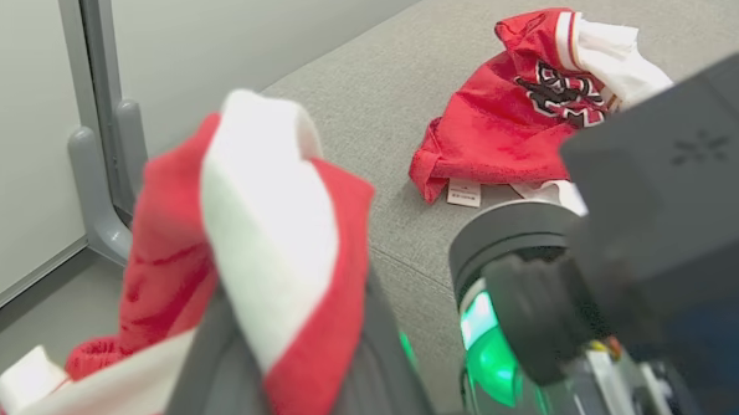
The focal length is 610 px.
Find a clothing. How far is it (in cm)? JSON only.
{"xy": [568, 75], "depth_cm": 48.2}
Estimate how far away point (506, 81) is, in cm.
52.4
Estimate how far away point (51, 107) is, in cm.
70.1
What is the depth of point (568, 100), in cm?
48.8
